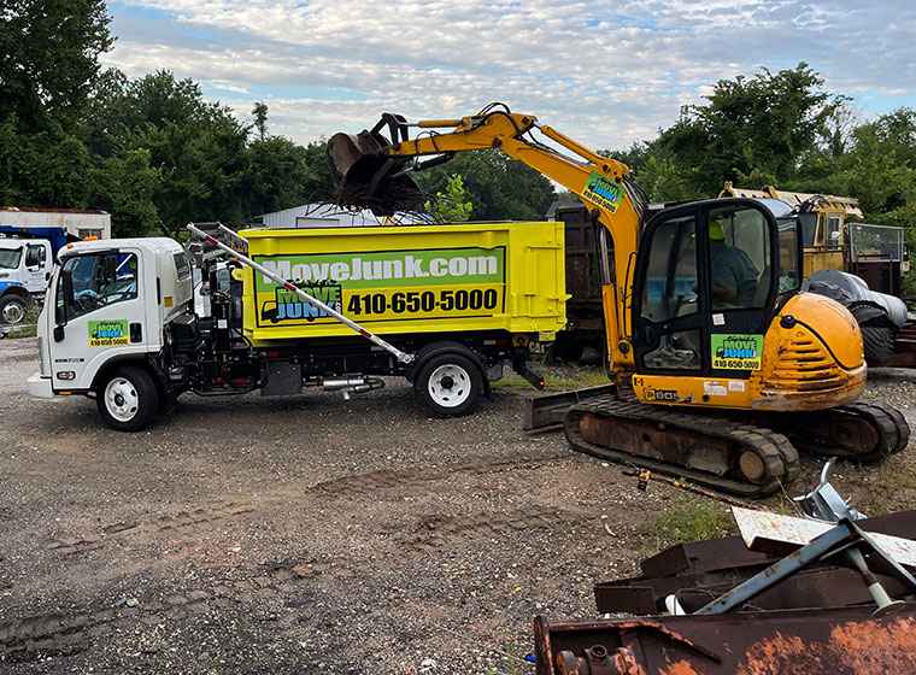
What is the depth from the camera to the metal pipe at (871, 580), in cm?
258.6
